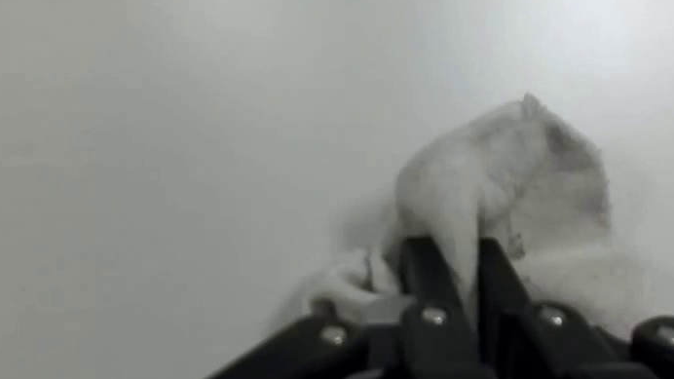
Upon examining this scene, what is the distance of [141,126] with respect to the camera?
0.576ft

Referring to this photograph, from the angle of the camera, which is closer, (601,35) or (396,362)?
(396,362)

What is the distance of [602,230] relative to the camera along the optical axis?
171 millimetres

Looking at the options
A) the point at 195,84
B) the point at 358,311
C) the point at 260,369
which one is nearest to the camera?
the point at 260,369

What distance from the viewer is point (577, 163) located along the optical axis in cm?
16.8

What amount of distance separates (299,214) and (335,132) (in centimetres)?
2.3

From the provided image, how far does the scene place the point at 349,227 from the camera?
0.587ft

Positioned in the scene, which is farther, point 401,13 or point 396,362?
point 401,13

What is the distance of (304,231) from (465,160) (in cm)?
4.3

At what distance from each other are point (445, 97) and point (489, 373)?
0.326ft

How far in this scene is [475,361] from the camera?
110 millimetres

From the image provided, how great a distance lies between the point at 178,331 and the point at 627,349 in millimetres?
98

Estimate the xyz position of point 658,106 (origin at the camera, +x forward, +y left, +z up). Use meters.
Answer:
(0.198, -0.087, 0.022)

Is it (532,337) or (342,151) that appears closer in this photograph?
(532,337)

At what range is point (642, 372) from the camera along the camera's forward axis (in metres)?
0.104

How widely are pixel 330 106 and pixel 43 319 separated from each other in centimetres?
8.7

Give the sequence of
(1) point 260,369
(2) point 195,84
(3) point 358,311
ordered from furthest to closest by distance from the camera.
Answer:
(2) point 195,84 > (3) point 358,311 > (1) point 260,369

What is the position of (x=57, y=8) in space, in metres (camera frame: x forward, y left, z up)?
(0.178, 0.070, 0.045)

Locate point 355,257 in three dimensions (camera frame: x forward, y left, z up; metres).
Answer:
(0.173, -0.004, -0.017)

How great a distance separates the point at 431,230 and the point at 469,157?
0.76 inches

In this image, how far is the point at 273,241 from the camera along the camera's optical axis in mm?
175

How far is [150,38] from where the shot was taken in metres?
0.180

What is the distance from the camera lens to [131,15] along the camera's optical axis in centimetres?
18.0
